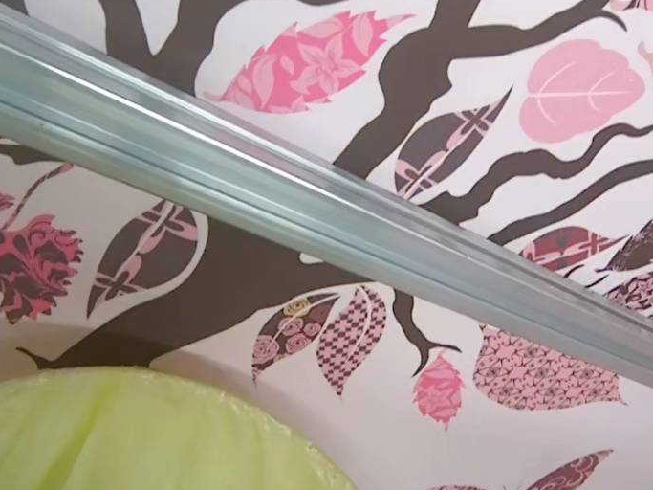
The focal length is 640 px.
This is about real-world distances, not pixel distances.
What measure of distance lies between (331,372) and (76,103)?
236 millimetres

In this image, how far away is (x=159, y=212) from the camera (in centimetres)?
31.4

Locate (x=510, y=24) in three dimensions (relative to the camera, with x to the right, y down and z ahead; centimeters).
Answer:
(8.3, -9.3, 27.3)

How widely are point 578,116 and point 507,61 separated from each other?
5.5cm

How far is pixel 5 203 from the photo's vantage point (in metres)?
0.297

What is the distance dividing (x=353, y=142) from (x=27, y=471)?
0.680 feet

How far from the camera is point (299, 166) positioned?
0.890ft

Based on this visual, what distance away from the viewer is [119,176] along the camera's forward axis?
245 millimetres

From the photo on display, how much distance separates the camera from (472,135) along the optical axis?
1.014 feet

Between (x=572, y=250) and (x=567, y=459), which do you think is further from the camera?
(x=567, y=459)

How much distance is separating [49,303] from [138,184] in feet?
0.391

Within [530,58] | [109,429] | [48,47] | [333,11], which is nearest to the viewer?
[48,47]

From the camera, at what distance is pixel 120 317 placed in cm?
35.1

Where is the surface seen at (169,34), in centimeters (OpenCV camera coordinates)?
(-6.0, -7.9, 25.8)

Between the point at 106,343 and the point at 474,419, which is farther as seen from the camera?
the point at 474,419

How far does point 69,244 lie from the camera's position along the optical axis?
1.039 ft

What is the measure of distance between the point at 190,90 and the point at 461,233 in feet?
0.477

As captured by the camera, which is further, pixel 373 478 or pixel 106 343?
pixel 373 478

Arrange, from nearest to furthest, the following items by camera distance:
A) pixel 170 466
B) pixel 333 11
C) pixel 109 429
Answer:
pixel 333 11 → pixel 109 429 → pixel 170 466

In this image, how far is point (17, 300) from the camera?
332 mm

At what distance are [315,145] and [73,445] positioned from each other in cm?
17.5

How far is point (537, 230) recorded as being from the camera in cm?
35.9

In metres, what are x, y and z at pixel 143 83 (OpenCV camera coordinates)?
(-0.067, -0.058, 0.248)
